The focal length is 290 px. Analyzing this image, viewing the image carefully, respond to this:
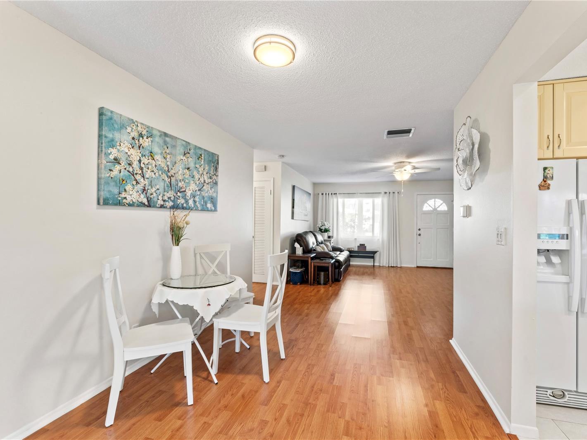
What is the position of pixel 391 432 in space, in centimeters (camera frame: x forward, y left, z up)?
(166, -58, -126)

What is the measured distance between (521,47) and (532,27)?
0.39 ft

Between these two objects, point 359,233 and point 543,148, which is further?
point 359,233

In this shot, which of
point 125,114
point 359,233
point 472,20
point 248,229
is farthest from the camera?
point 359,233

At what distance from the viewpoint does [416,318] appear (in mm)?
3680

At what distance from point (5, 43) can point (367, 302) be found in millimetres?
4507

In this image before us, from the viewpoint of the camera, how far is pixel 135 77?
2398 millimetres

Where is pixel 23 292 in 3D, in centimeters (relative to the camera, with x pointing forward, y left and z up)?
(168, 153, -41)

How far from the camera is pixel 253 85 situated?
8.11ft

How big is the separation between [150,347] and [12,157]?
1.33 m

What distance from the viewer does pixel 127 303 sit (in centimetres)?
233

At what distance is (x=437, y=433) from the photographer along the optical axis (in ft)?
5.40

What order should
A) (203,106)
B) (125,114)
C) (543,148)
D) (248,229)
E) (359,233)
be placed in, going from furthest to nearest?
(359,233), (248,229), (203,106), (125,114), (543,148)

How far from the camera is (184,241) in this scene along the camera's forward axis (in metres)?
2.98

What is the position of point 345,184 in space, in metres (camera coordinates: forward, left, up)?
(8.30, -1.55, 1.03)

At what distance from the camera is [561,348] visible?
189 centimetres

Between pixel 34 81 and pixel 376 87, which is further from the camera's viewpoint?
pixel 376 87

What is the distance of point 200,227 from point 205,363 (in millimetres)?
1389

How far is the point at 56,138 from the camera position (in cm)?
185

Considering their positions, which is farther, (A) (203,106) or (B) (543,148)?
(A) (203,106)

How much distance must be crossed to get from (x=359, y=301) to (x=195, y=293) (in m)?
3.00

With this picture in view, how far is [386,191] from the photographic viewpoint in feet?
26.0

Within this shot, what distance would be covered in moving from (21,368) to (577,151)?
370 cm
